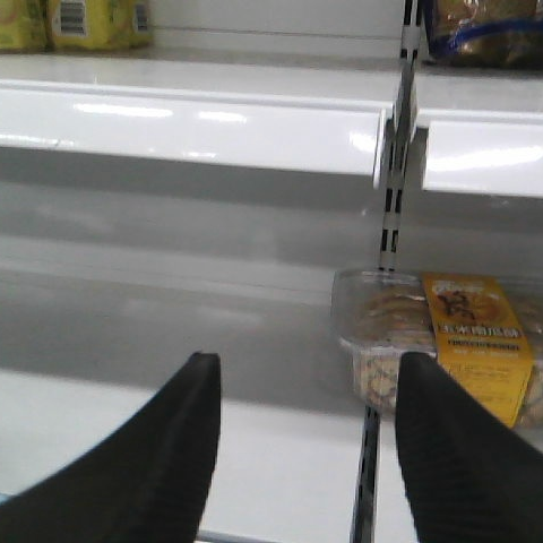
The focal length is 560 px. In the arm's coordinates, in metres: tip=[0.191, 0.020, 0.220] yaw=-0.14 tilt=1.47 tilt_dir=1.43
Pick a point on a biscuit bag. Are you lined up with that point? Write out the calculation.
Biscuit bag: pixel (1, 25)
Spot straight below the gripper: below the image
Gap right in the image ≈ -0.235 m
Gap up in the image ≈ 0.372 m
Image right, in the arm's axes = (cos(yaw), sin(yaw)) = (cos(-0.14), sin(-0.14)) = (0.990, -0.140)
Image up, in the arm's axes = (-sin(yaw), cos(yaw)) = (0.140, 0.990)
Move = gap right × image right + gap up × image up = -0.235 × (0.990, -0.140) + 0.372 × (0.140, 0.990) = (-0.181, 0.401) m
Goal = tip + move = (0.191, 0.020) + (-0.181, 0.401) = (0.010, 0.421) m
Distance to move = √((-0.181)² + 0.401²) = 0.440 m
Lined up (within 0.02 m)? 0.440 ≥ 0.02, so no
